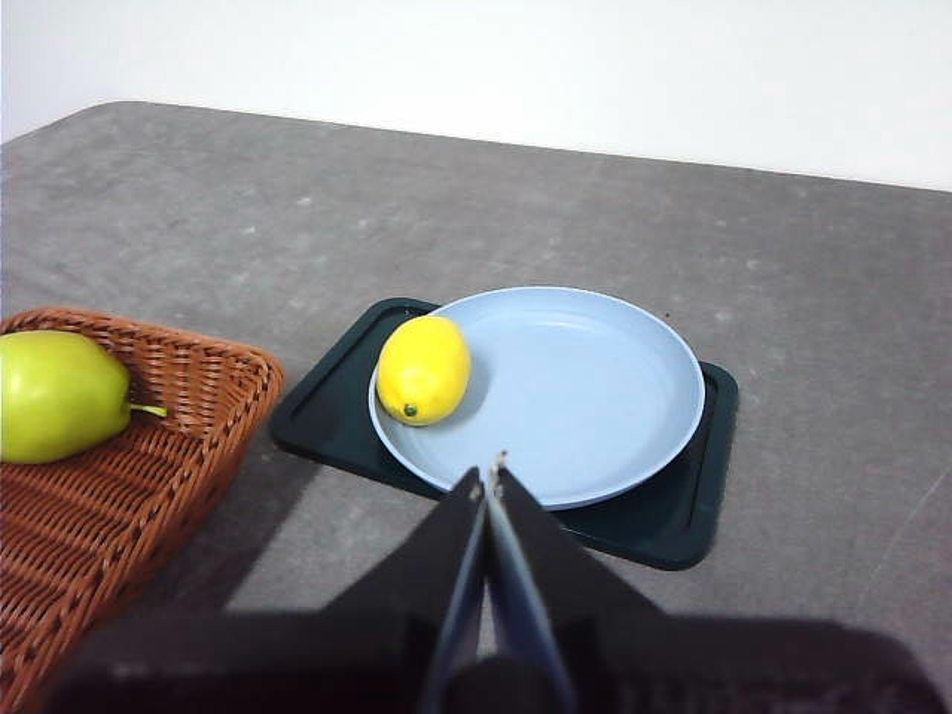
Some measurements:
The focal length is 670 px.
Input: Would tapping the green apple from the left move it closer to the middle of the image?
Output: yes
Input: Which border of the frame, left or right, lies furthest from the flat black tray at pixel x=676, y=522?
Output: left
Input: Were this image turned on its side clockwise, would the yellow lemon be shown above or below the green apple?
Output: below
Input: Which side of the frame, right or left, is free of the flat black tray at pixel x=676, y=522?
Output: left
Input: Suppose the brown wicker basket at pixel x=179, y=432 gets flicked horizontally so it crosses the whole picture before leaving. Does it go right or left?
Output: right
